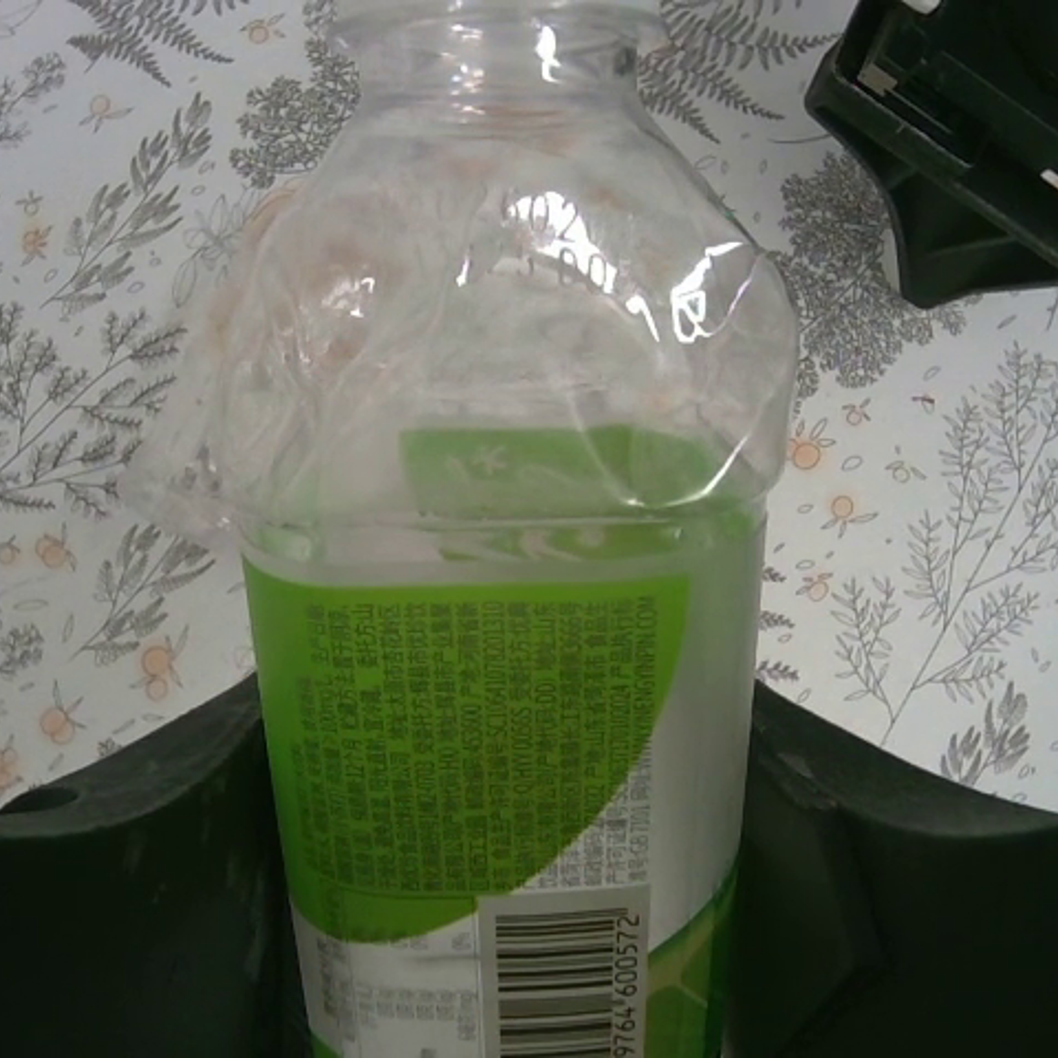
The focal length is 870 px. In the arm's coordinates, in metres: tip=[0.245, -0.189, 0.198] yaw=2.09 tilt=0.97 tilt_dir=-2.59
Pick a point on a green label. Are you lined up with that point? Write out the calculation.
Green label: at (470, 726)
Spot straight below the gripper: (512, 639)
Gap right in the picture ≈ 0.001 m
Gap up in the picture ≈ -0.006 m
Picture right, in the arm's axes = (cos(yaw), sin(yaw)) = (cos(2.09), sin(2.09)) = (-0.496, 0.868)
Picture up, in the arm's axes = (-sin(yaw), cos(yaw)) = (-0.868, -0.496)
Move = gap right × picture right + gap up × picture up = 0.001 × (-0.496, 0.868) + (-0.006) × (-0.868, -0.496) = (0.005, 0.004) m
Goal = tip + move = (0.245, -0.189) + (0.005, 0.004) = (0.250, -0.185) m
Length of the move = √(0.005² + 0.004²) = 0.006 m
Lined up (within 0.02 m)? 0.006 < 0.02, so yes
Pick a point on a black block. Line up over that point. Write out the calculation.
Black block: at (1010, 122)
Spot straight below the gripper: (512, 639)
Gap right in the picture ≈ 0.130 m
Gap up in the picture ≈ 0.137 m
Picture right, in the arm's axes = (cos(yaw), sin(yaw)) = (cos(2.09), sin(2.09)) = (-0.496, 0.868)
Picture up, in the arm's axes = (-sin(yaw), cos(yaw)) = (-0.868, -0.496)
Move = gap right × picture right + gap up × picture up = 0.130 × (-0.496, 0.868) + 0.137 × (-0.868, -0.496) = (-0.183, 0.045) m
Goal = tip + move = (0.245, -0.189) + (-0.183, 0.045) = (0.062, -0.144) m
Length of the move = √((-0.183)² + 0.045²) = 0.188 m
Lined up to begin with (within 0.02 m)? 0.188 ≥ 0.02, so no
